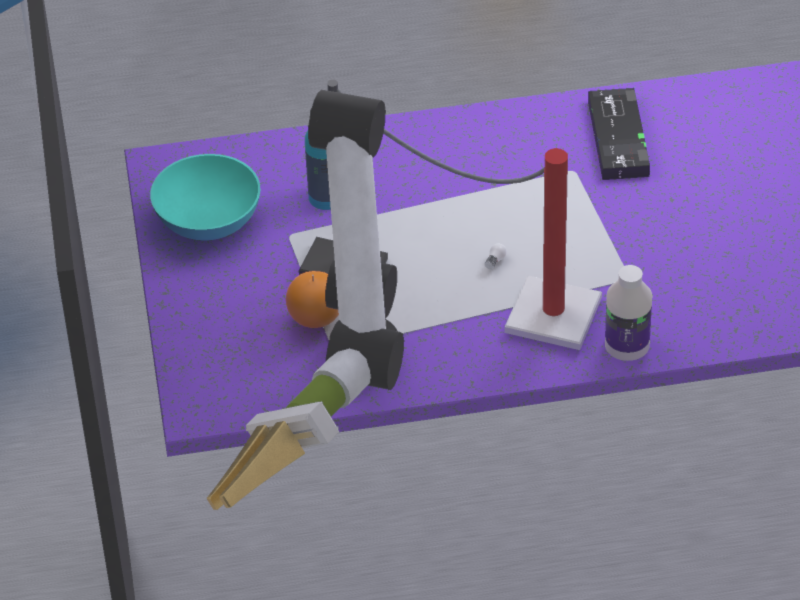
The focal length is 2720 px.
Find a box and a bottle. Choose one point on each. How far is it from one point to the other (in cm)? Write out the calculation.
Box: pixel (618, 134), depth ≈ 378.5 cm
Bottle: pixel (628, 315), depth ≈ 345.6 cm
Gap in the image plane ≈ 25.0 cm
Depth gap = 378.5 − 345.6 = 32.9 cm
Total distance = √(gap in the image plane² + depth gap²) = √(25.0² + 32.9²) = 41.3 cm
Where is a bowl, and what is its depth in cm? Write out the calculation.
Position in the image: (205, 196)
Edges: (150, 197), (258, 197)
Span in pixels = 258 − 150 = 108 px
Physical span ≈ 14.7 cm
Depth = focal length × physical span / span in pixels = 2720 × 14.7 / 108 = 370.2 cm
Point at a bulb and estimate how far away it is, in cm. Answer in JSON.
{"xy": [495, 255], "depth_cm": 362.9}
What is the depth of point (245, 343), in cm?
355.6
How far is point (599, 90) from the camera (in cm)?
385.1
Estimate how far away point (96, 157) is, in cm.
503.9
